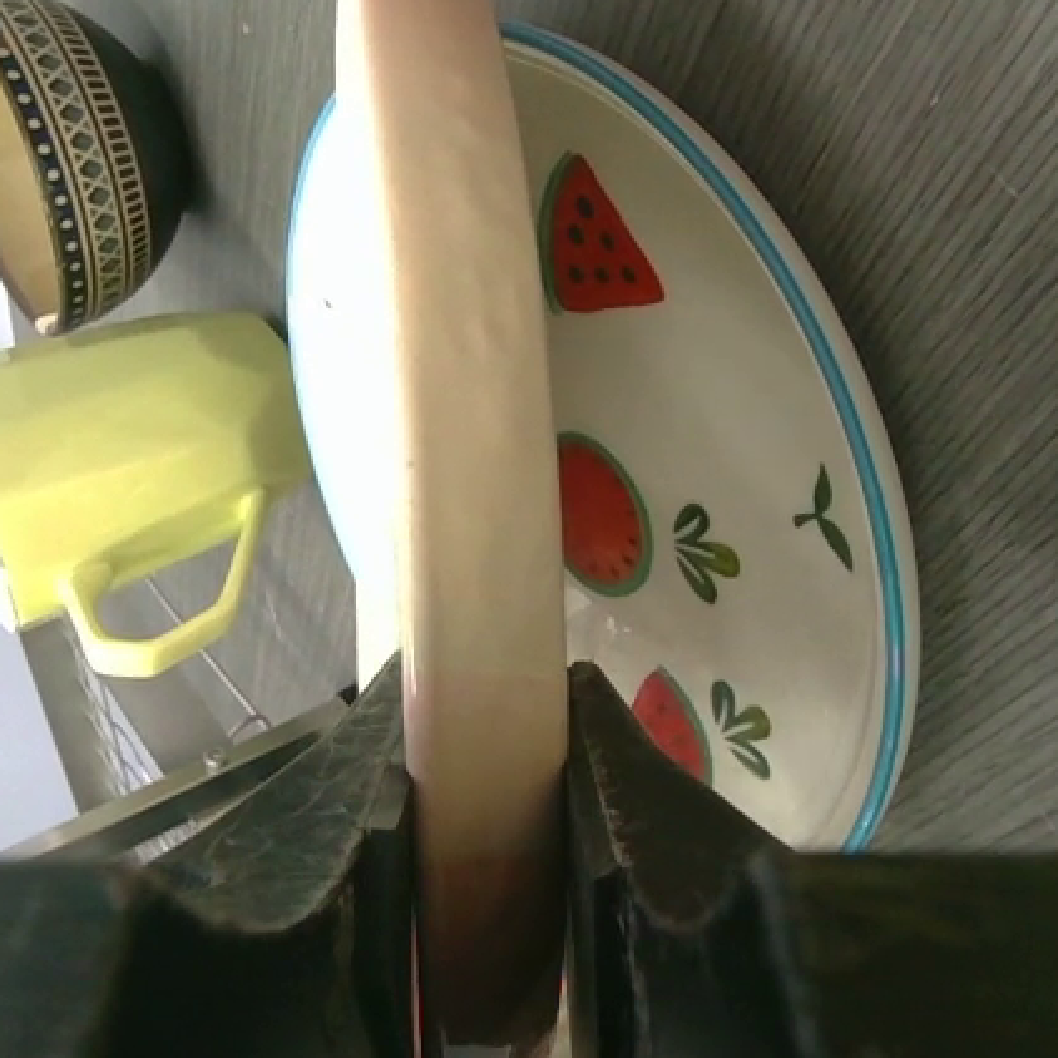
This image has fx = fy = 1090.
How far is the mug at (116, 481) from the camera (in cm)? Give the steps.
Real span ≈ 10.5 cm
Endpoints: (87, 333), (155, 672)
Span in the image = √((155 − 87)² + (672 − 333)²) = 346 px
Depth = focal length × real span ÷ span in the image = 1090 × 10.5 ÷ 346 = 33.1 cm
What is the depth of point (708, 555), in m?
0.219
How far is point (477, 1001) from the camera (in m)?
0.107
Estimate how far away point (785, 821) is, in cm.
22.6
